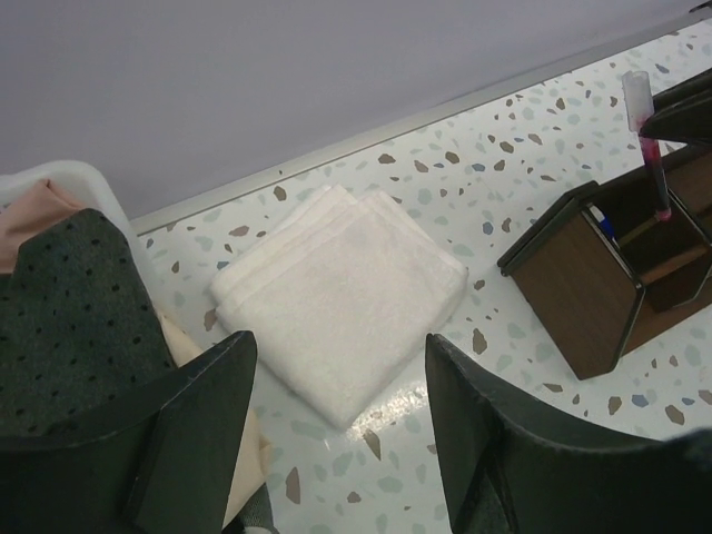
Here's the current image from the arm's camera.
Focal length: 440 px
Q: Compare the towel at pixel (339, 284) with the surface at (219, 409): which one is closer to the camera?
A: It looks like the surface at (219, 409) is nearer.
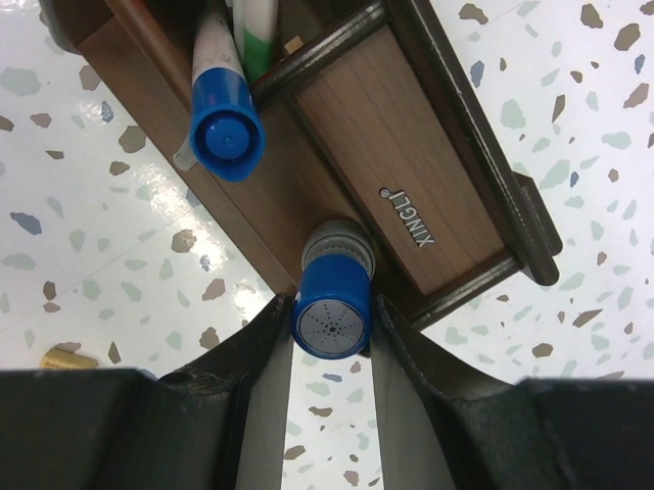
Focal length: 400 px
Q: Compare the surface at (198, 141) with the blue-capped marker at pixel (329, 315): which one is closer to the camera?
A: It looks like the surface at (198, 141) is nearer.
